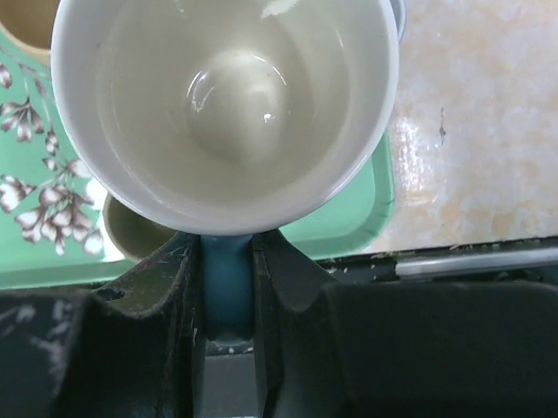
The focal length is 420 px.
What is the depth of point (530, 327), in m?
0.03
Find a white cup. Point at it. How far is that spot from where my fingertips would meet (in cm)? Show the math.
Where the fingertips would meet: pixel (233, 226), depth ≈ 14.9 cm
White cup: pixel (226, 40), depth ≈ 13.9 cm
Forward = object depth − fingertip depth = 13.9 − 14.9 = -1.0 cm
Right of the fingertips ≈ -0.2 cm
Down from the fingertips ≈ -6.3 cm
Distance = √(forward² + right² + down²) = √((-1.0)² + (-0.2)² + (-6.3)²) = 6.4 cm
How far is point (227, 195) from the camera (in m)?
0.12
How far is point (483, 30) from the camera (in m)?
0.30
